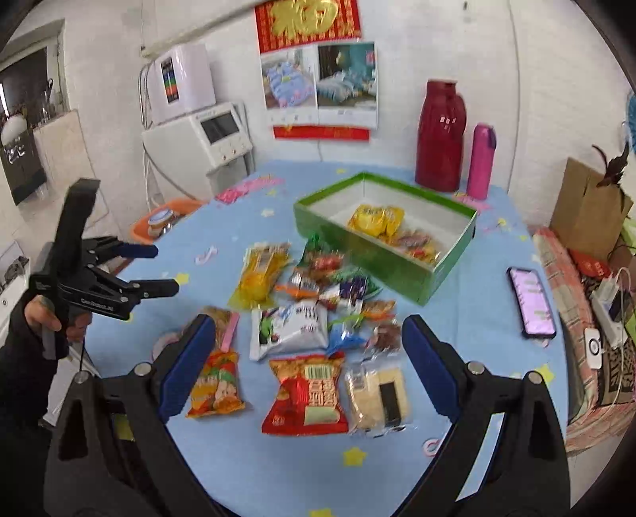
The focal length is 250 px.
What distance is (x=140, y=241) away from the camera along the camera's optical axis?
0.74 meters

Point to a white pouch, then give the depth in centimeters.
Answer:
(289,328), 27.4 centimeters

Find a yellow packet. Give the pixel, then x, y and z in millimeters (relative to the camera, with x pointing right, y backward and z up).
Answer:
(375, 219), at (120, -414, 54)

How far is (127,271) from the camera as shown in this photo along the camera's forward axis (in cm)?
46.2

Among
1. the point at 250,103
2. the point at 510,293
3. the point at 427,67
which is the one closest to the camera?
the point at 510,293

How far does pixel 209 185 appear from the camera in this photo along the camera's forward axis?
2.725 ft

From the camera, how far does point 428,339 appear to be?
8.6 cm

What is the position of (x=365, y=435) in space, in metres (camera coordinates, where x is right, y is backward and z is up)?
(0.058, -0.187, -0.184)

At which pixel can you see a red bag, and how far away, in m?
(307, 398), 0.200 m

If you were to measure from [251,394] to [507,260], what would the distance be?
468 millimetres

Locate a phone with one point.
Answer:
(530, 302)

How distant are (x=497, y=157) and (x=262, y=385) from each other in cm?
81.9

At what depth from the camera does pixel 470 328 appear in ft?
0.85

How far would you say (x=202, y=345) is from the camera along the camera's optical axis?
9.2 centimetres

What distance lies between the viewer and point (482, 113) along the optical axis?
0.49 meters

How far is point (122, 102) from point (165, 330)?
112.2 cm

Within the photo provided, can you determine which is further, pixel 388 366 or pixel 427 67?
pixel 427 67

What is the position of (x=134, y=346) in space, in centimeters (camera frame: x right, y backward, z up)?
(-27.7, -29.9, -15.6)

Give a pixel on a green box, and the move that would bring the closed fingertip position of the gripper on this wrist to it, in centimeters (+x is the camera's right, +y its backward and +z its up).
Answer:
(381, 255), offset (10.1, -19.4, 3.0)

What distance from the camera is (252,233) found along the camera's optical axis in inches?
20.21

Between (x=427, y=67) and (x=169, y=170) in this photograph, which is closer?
(x=427, y=67)

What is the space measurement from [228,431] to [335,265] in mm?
275
